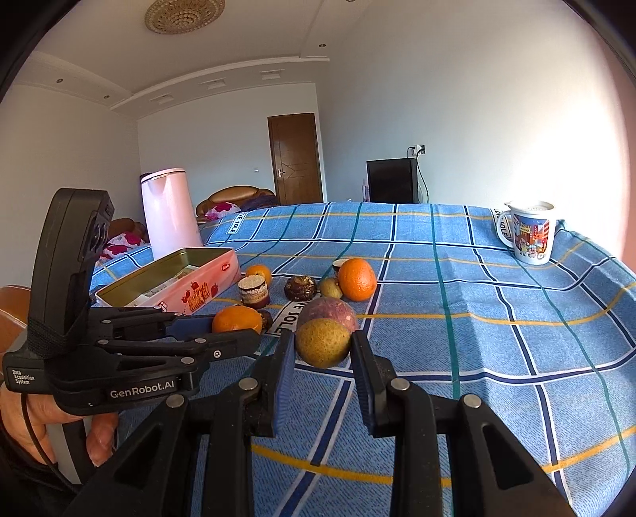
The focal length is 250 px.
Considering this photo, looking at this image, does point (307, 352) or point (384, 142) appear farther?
point (384, 142)

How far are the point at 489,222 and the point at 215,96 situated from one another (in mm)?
4821

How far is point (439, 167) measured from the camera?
142.2 cm

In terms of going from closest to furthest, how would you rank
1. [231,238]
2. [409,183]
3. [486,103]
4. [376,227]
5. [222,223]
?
[376,227] < [231,238] < [222,223] < [486,103] < [409,183]

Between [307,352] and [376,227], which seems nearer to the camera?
[307,352]

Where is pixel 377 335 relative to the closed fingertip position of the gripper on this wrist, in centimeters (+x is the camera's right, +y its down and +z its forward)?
(4.9, 1.9, 8.0)

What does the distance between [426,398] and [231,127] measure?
186.06 inches

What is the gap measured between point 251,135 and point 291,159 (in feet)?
2.96

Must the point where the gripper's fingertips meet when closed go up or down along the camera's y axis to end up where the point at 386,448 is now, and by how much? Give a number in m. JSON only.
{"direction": "down", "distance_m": 0.064}

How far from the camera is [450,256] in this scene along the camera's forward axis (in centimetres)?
34.7

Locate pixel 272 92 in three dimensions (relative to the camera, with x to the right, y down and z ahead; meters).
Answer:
(-0.885, -3.347, 3.518)

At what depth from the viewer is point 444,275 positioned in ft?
0.97

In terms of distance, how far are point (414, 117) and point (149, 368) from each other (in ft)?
6.71

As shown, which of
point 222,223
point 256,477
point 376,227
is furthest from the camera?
point 222,223

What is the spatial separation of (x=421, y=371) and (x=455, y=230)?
1.155 feet

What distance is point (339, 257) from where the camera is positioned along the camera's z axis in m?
0.39

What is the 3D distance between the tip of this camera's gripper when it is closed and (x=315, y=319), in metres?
0.02

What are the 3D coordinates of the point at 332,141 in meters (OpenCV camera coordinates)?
(0.181, -2.155, 3.570)

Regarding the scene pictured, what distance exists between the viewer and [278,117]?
378.1cm

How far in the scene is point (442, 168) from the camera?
1.40 metres

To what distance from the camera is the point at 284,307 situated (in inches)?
10.62

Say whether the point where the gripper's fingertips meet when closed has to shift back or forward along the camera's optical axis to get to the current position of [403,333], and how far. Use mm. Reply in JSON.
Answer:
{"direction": "forward", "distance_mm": 76}

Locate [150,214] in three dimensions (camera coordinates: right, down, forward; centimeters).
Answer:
(-40.1, -13.9, 45.9)

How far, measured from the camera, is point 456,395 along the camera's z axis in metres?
0.13

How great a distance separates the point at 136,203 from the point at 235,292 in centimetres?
447.3

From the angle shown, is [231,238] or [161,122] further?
[161,122]

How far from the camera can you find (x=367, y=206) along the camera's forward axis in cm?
51.0
